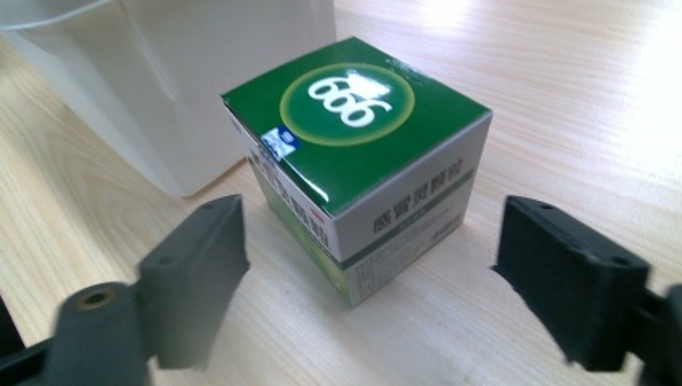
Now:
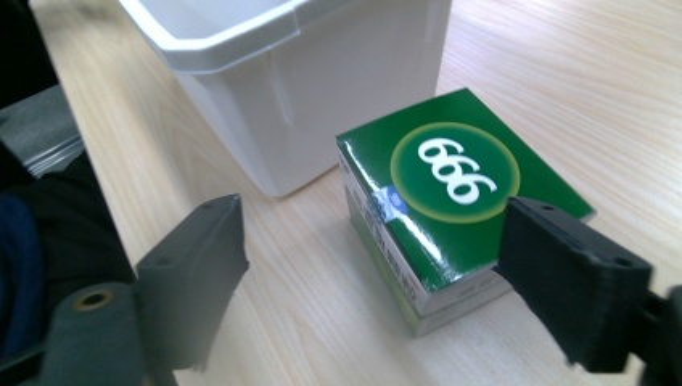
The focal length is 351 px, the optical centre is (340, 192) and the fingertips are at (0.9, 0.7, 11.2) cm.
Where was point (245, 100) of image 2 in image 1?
[108, 68]
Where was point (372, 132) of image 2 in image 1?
[258, 86]
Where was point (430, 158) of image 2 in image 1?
[321, 95]
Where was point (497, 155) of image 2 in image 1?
[390, 82]
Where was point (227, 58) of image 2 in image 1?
[64, 6]
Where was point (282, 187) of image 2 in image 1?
[188, 184]
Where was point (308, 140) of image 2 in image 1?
[203, 124]
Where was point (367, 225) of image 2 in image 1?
[273, 188]
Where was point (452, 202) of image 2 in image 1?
[347, 127]
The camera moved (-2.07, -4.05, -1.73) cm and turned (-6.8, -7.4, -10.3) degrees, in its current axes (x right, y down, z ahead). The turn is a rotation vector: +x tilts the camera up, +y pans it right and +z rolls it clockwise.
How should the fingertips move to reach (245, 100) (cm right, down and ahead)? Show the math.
Same point in image 1: (108, 68)
Lens distortion: small
Corrected for the turn = (108, 68) rotated by (6.8, 7.4, 10.3) degrees = (186, -6)
Parallax in y = -6 − 100 = -106 px
Pixels from centre = -6 − 192 = -198 px
Depth = (focal length × move down − pixels from centre × move ahead) / parallax = (351 × (-4.05) − (-198) × (-1.73)) / (-106) = (-1421.55 − 342.54) / (-106) = -1764.09 / (-106) = 16.6 cm
Right of the camera = (x − centre x) × depth / focal length = (245 − 340) × 16.6 / 351 = -4.5 cm
Down from the camera = (y − centre y) × depth / focal length = (100 − 192) × 16.6 / 351 = -4.4 cm
From the fingertips = (right, down, depth) − fingertips = (-4.5, -4.4, 16.6) − (0.9, 0.7, 11.2) = (-5.4, -5.1, 5.4) cm
If I closed now, would that point be between the fingertips? no
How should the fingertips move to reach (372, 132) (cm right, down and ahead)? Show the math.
Same point in image 1: (258, 86)
Lens distortion: small
Corrected for the turn = (258, 86) rotated by (6.8, 7.4, 10.3) degrees = (326, 32)
Parallax in y = 32 − 132 = -100 px
Pixels from centre = 32 − 192 = -160 px
Depth = (focal length × move down − pixels from centre × move ahead) / parallax = (351 × (-4.05) − (-160) × (-1.73)) / (-100) = (-1421.55 − 276.8) / (-100) = -1698.35 / (-100) = 17.0 cm
Right of the camera = (x − centre x) × depth / focal length = (372 − 340) × 17.0 / 351 = 1.5 cm
Down from the camera = (y − centre y) × depth / focal length = (132 − 192) × 17.0 / 351 = -2.9 cm
From the fingertips = (right, down, depth) − fingertips = (1.5, -2.9, 17.0) − (0.9, 0.7, 11.2) = (0.6, -3.6, 5.8) cm
If I closed now, would that point be between the fingertips? no
